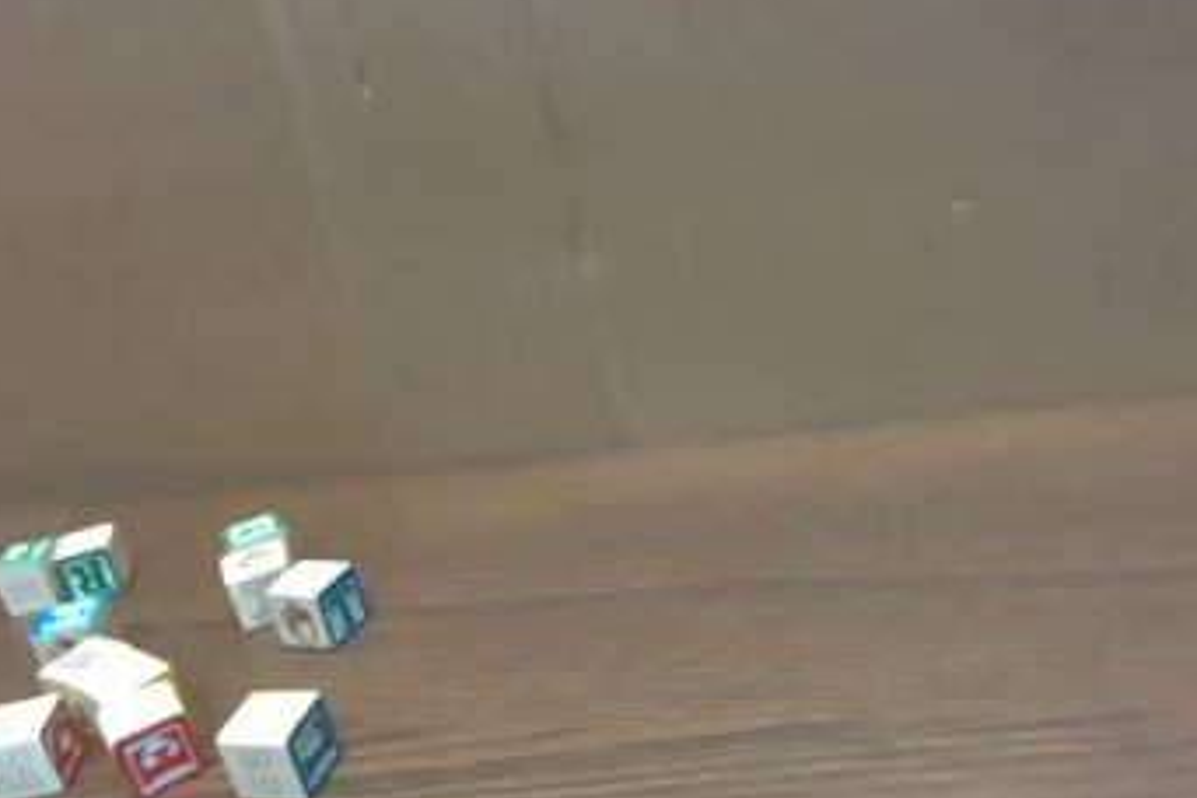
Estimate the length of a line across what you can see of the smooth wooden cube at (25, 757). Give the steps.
Real size ~ 3.8 cm
Endpoints: (15, 705), (34, 797)
Size in the image = sqrt((34 - 15)**2 + (797 - 705)**2) = 94 px
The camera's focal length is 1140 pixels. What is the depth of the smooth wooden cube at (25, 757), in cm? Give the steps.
Depth = focal length * real size / size in the image = 1140 * 3.8 / 94 = 46.1 cm
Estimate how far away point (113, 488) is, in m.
0.78
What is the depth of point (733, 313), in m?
0.61
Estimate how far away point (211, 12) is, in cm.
60.4
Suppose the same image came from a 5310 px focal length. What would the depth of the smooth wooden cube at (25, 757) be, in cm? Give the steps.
Depth = focal length * real size / size in the image = 5310 * 3.8 / 94 = 214.7 cm
